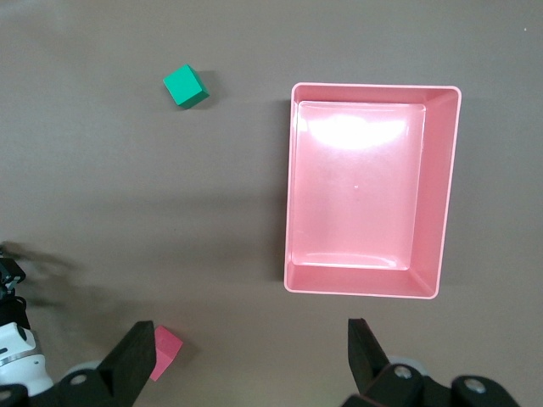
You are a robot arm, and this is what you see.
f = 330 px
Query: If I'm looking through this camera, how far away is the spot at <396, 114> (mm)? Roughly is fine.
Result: about 565 millimetres
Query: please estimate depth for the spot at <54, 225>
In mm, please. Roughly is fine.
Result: about 640 millimetres
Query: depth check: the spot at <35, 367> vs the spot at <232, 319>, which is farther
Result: the spot at <232, 319>
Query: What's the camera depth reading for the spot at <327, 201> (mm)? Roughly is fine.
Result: about 601 millimetres
